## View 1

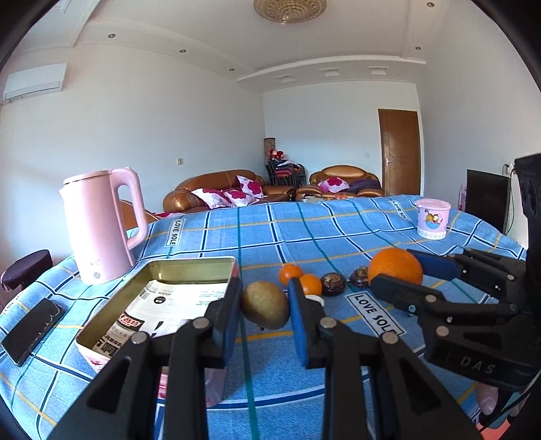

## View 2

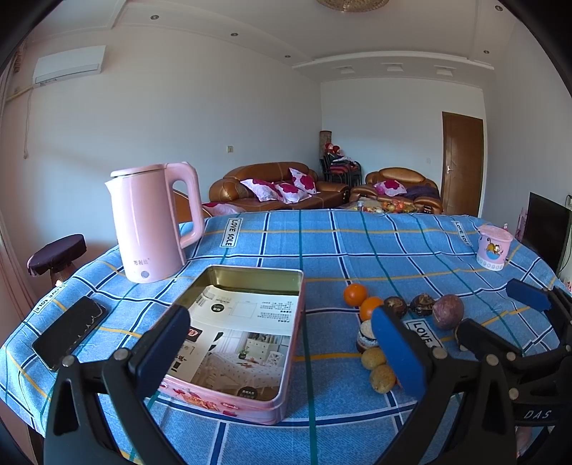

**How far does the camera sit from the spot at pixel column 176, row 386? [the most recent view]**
0.142 meters

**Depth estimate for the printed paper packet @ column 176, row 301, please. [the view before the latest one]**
0.262 meters

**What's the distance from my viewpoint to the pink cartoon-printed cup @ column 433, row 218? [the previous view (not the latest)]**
0.366 meters

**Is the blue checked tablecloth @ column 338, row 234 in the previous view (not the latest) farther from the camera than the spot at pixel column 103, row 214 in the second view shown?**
no

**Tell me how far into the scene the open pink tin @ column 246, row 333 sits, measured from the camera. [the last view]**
0.252 meters

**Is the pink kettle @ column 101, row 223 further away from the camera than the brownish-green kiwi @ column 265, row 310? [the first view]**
yes

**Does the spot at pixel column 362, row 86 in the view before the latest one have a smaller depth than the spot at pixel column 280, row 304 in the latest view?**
no

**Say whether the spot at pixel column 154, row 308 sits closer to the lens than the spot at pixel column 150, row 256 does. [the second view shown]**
yes

